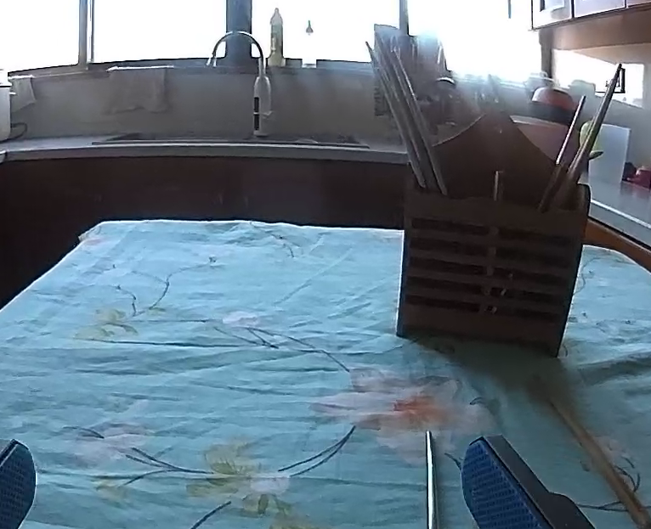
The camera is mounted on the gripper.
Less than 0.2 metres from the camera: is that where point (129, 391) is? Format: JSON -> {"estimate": false}
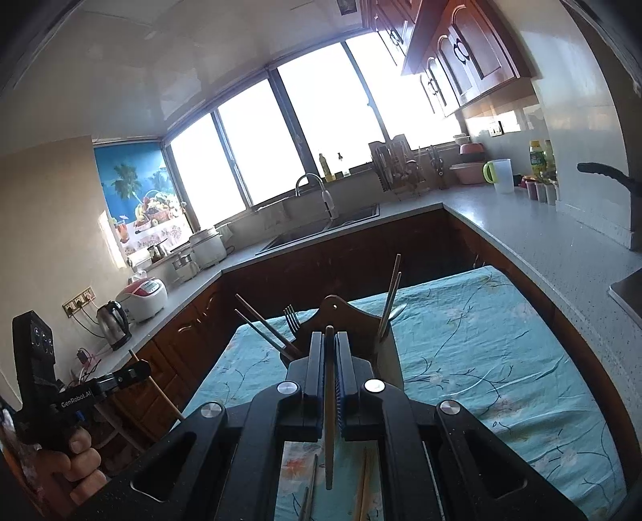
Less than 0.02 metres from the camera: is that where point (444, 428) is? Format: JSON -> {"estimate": false}
